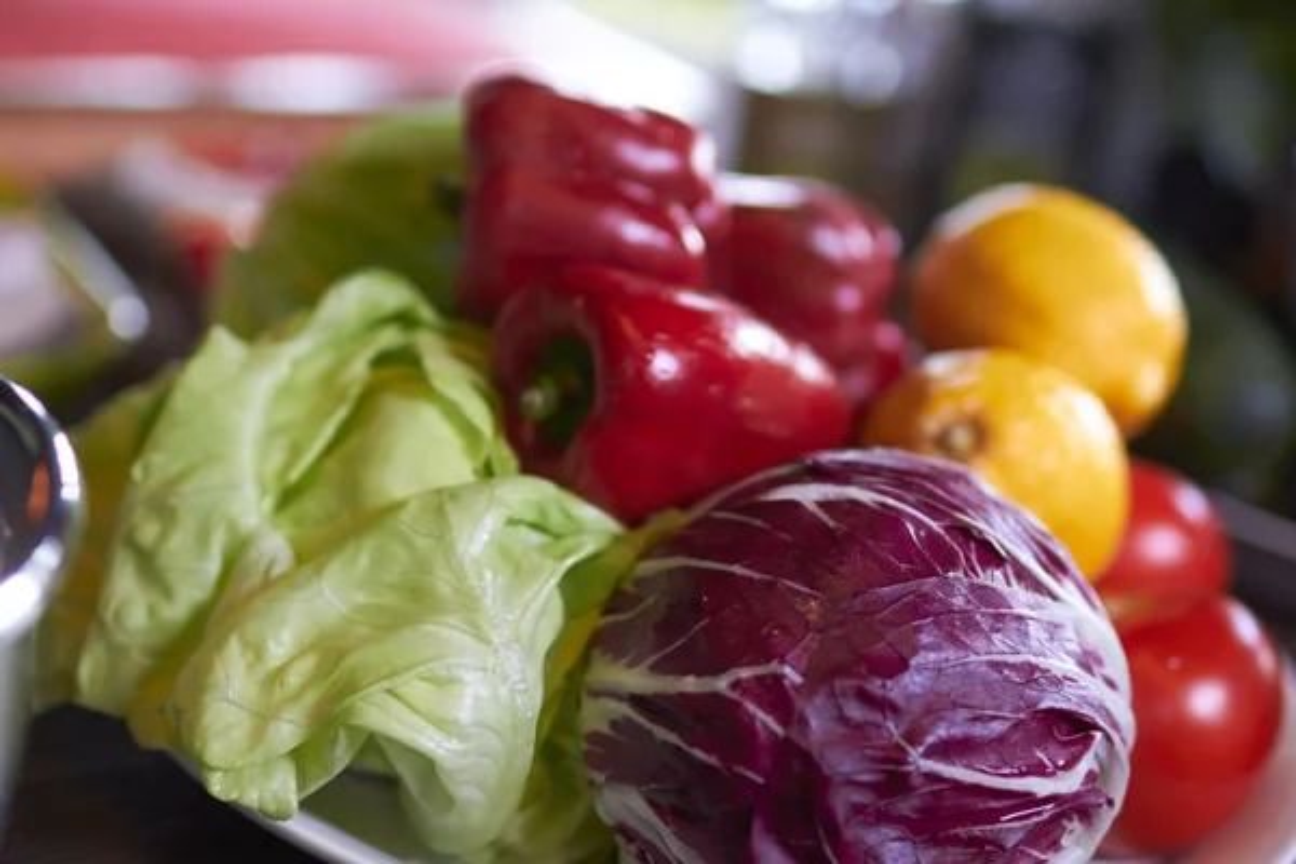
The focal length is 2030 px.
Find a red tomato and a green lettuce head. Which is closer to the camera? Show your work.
Red tomato: at (1195, 722), depth: about 49.7 cm
Green lettuce head: at (355, 221), depth: about 61.6 cm
Depths: 49.7 < 61.6
Closer to the camera: red tomato
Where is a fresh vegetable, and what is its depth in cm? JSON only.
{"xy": [653, 392], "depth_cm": 49.1}
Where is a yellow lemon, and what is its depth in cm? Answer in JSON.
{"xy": [1055, 294], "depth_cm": 59.2}
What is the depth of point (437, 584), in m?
0.46
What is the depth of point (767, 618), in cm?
44.0
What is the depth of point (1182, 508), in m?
0.59
